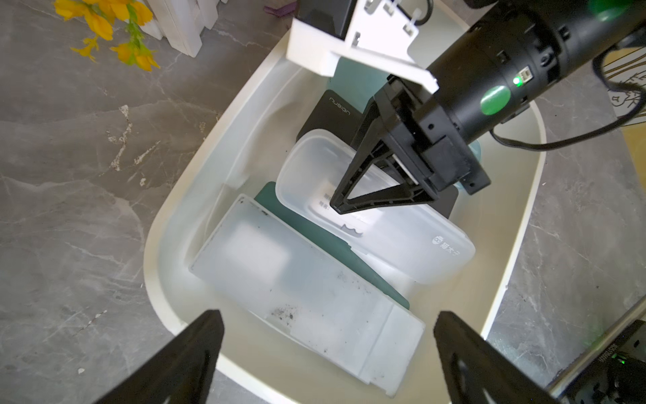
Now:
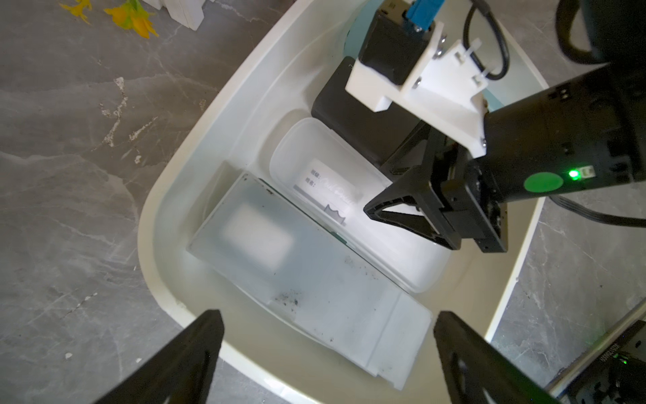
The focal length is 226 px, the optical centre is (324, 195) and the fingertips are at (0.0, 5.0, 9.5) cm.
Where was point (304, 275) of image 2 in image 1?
[299, 290]
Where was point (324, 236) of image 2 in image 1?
[317, 253]
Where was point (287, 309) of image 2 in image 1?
[283, 323]
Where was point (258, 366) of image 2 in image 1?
[256, 379]
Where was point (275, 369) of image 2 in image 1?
[273, 381]
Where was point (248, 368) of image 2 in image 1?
[246, 381]
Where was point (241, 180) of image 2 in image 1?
[237, 203]
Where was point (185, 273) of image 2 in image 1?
[187, 292]
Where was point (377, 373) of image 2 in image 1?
[370, 381]
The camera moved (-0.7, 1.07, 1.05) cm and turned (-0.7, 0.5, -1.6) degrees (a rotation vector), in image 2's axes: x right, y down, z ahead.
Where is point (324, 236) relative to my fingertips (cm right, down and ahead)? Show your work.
Same point in image 1: (317, 253)
Lens distortion: small, but non-square pixels can throw off triangulation
Depth ≈ 19.3 cm
Right of the camera ≈ 0.0 cm
Down from the camera ≈ 3.3 cm
Offset = (right, down, depth) − fingertips = (0.0, 3.3, 19.3) − (0.0, 5.0, 9.5) = (0.0, -1.7, 9.8) cm
Between the fingers? no
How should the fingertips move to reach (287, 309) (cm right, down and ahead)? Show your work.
Same point in image 1: (283, 323)
Lens distortion: small
Without the rotation = (283, 323) rotated by (0.7, -0.5, 1.6) degrees = (278, 318)
Disparity in x = 278 − 287 = -9 px, too small to triangulate
Depth ≈ 18.0 cm
Right of the camera ≈ -2.9 cm
Down from the camera ≈ 8.5 cm
Offset = (right, down, depth) − fingertips = (-2.9, 8.5, 18.0) − (0.0, 5.0, 9.5) = (-2.9, 3.5, 8.5) cm
Between the fingers? no
